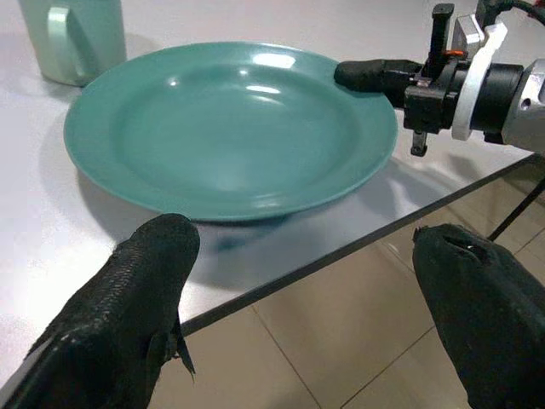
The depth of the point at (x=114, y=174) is 20 cm.
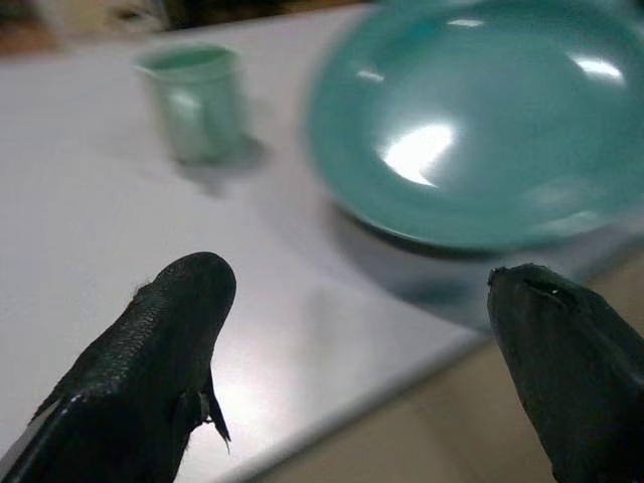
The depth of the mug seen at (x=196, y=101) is 32 cm.
